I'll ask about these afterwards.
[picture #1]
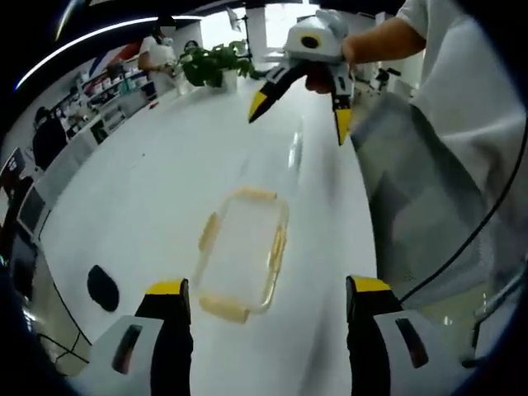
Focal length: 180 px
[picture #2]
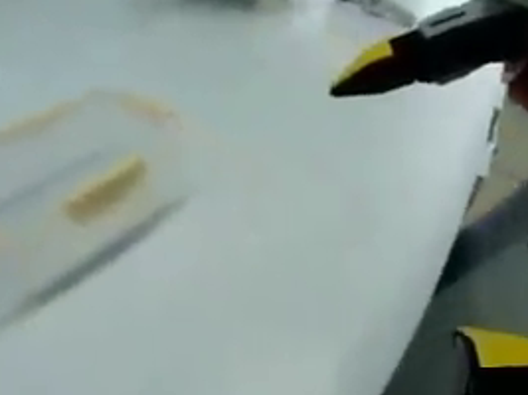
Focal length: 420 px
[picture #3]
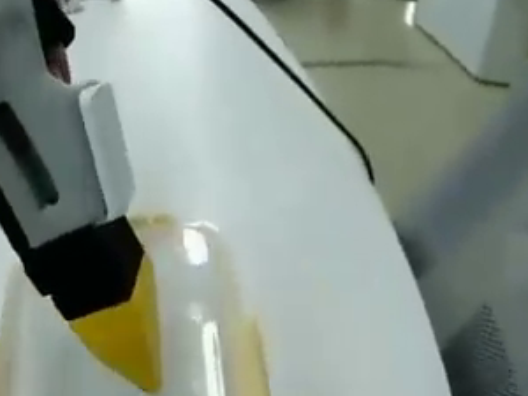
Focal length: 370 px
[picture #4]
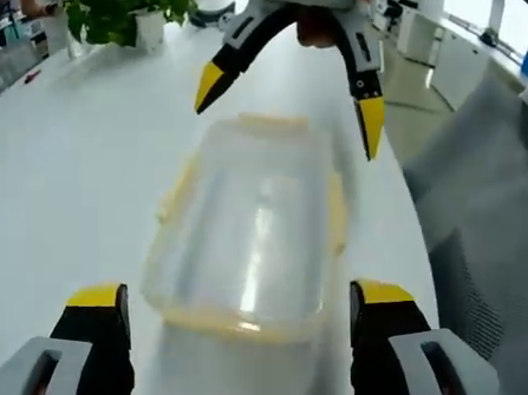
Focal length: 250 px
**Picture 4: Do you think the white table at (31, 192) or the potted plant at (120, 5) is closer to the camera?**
the white table

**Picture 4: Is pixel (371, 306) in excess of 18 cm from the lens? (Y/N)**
N

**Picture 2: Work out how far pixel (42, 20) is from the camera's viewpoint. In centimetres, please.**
roughly 67 cm

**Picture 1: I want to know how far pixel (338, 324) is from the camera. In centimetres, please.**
roughly 16 cm

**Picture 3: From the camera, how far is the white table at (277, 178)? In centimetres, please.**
roughly 29 cm

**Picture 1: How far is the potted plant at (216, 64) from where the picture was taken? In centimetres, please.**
roughly 60 cm

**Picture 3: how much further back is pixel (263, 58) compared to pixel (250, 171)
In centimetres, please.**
roughly 13 cm

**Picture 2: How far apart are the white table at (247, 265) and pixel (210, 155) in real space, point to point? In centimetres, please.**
roughly 14 cm

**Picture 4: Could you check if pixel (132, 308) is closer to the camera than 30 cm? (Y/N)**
Y

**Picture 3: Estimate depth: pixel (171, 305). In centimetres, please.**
roughly 22 cm

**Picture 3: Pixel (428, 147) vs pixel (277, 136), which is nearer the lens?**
pixel (277, 136)

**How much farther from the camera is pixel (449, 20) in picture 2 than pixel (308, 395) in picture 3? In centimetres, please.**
5 cm

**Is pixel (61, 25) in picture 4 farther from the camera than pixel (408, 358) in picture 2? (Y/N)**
Y

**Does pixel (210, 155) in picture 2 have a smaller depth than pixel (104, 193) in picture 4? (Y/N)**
N

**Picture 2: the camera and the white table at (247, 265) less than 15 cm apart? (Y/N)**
N

